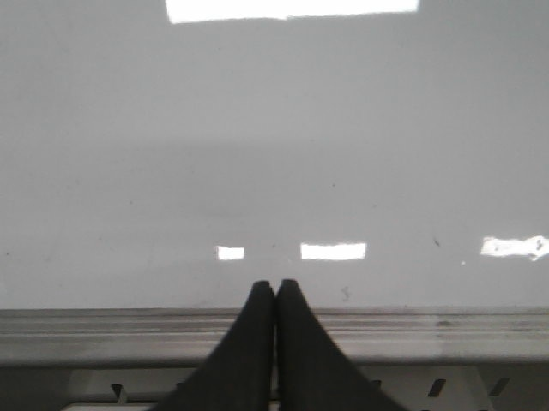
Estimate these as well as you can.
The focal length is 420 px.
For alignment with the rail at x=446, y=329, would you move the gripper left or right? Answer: Right
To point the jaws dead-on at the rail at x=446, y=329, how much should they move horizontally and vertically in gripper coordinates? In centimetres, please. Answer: Right 6.4cm; down 3.3cm
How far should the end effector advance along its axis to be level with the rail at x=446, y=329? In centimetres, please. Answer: 3.4cm
